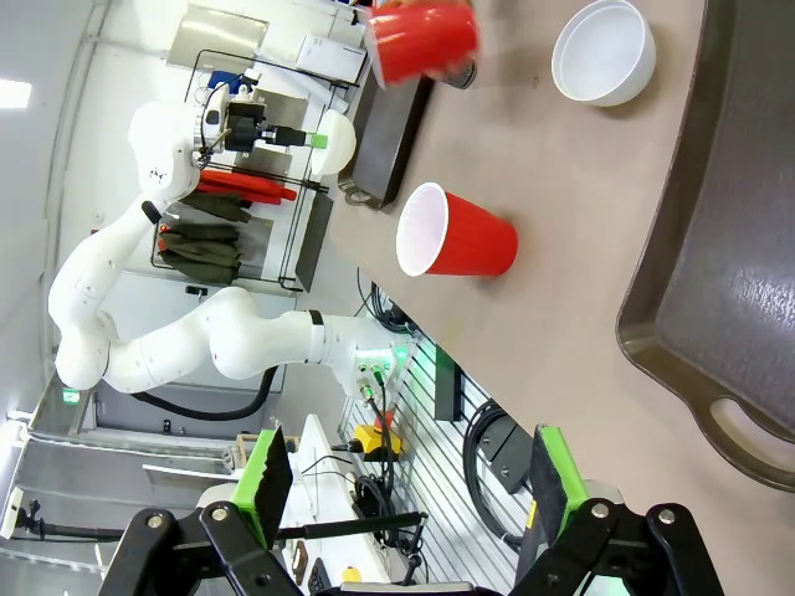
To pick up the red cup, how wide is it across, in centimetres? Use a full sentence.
A gripper closing on the red cup needs an opening of about 8.1 cm.
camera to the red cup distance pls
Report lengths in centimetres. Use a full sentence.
The photo places the red cup at a depth of 42.4 cm.
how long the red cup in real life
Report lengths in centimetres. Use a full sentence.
The span of the red cup along its longest direction is 13.0 cm.
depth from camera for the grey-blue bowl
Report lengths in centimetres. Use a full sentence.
Along the camera's viewing axis, the grey-blue bowl is 37.1 cm out.
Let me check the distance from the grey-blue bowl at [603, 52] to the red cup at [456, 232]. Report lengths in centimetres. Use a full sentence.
The direct distance between the grey-blue bowl and the red cup works out to 24.2 cm.
